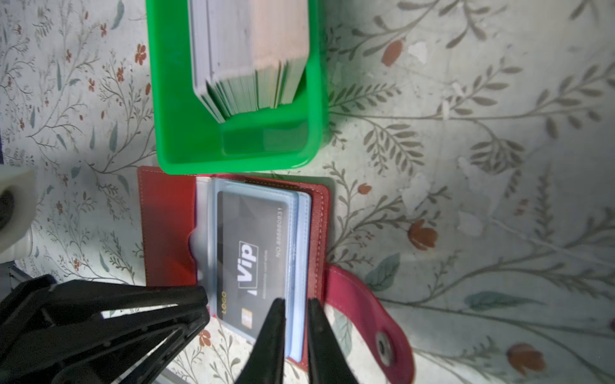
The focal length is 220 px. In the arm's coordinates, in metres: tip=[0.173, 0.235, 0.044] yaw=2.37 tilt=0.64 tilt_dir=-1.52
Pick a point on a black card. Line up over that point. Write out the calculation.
Black card: at (253, 219)
Where the gripper would land: (317, 284)
Gap right in the picture: about -0.040 m
Gap up in the picture: about 0.031 m
Picture right, in the arm's axes = (cos(yaw), sin(yaw)) = (cos(2.37), sin(2.37)) = (-0.717, 0.697)
Picture up, in the arm's axes = (-sin(yaw), cos(yaw)) = (-0.697, -0.717)
Move = gap right * picture right + gap up * picture up = -0.040 * (-0.717, 0.697) + 0.031 * (-0.697, -0.717) = (0.007, -0.050) m
Target = tip + move = (0.173, 0.235) + (0.007, -0.050) = (0.180, 0.185) m
Length of the move = sqrt(0.007^2 + (-0.050)^2) = 0.050 m
Already lined up (within 0.02 m)? 0.050 >= 0.02, so no
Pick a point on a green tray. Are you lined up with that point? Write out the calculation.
Green tray: at (267, 139)
Where the gripper would land: (317, 284)
Gap right in the picture: about -0.035 m
Gap up in the picture: about 0.076 m
Picture right, in the arm's axes = (cos(yaw), sin(yaw)) = (cos(2.37), sin(2.37)) = (-0.717, 0.697)
Picture up, in the arm's axes = (-sin(yaw), cos(yaw)) = (-0.697, -0.717)
Move = gap right * picture right + gap up * picture up = -0.035 * (-0.717, 0.697) + 0.076 * (-0.697, -0.717) = (-0.028, -0.079) m
Target = tip + move = (0.173, 0.235) + (-0.028, -0.079) = (0.145, 0.156) m
Length of the move = sqrt((-0.028)^2 + (-0.079)^2) = 0.084 m
Lined up (within 0.02 m)? 0.084 >= 0.02, so no
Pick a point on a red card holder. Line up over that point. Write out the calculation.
Red card holder: at (167, 192)
Where the gripper would land: (317, 284)
Gap right in the picture: about -0.117 m
Gap up in the picture: about 0.043 m
Picture right, in the arm's axes = (cos(yaw), sin(yaw)) = (cos(2.37), sin(2.37)) = (-0.717, 0.697)
Picture up, in the arm's axes = (-sin(yaw), cos(yaw)) = (-0.697, -0.717)
Move = gap right * picture right + gap up * picture up = -0.117 * (-0.717, 0.697) + 0.043 * (-0.697, -0.717) = (0.054, -0.112) m
Target = tip + move = (0.173, 0.235) + (0.054, -0.112) = (0.227, 0.123) m
Length of the move = sqrt(0.054^2 + (-0.112)^2) = 0.124 m
Already lined up (within 0.02 m)? 0.124 >= 0.02, so no
